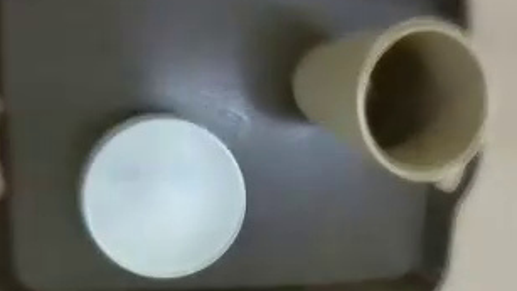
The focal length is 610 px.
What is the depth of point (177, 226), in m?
0.438
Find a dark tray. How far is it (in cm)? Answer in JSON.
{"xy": [91, 37], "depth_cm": 43.9}
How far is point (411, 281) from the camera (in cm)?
53.8
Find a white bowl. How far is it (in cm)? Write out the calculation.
Position in the image: (162, 182)
Edge pixels: (81, 196), (245, 196)
Span in the image = 245 - 81 = 164 px
Physical span ≈ 11.6 cm
Depth = focal length * physical span / span in the image = 610 * 11.6 / 164 = 43.1 cm
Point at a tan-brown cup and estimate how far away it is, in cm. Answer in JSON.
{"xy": [398, 89], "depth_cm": 43.1}
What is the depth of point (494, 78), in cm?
51.9
